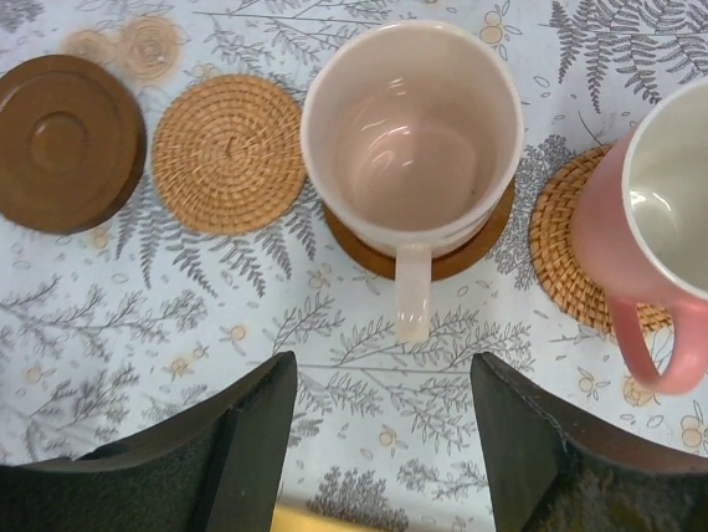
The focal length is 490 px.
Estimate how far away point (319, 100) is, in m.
0.194
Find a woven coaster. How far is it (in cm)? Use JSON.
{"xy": [227, 164], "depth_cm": 28.8}
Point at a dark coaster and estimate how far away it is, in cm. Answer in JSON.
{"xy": [65, 148], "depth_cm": 29.7}
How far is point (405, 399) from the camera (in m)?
0.280
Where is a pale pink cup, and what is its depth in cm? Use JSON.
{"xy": [675, 223], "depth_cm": 26.2}
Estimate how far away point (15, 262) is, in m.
0.304
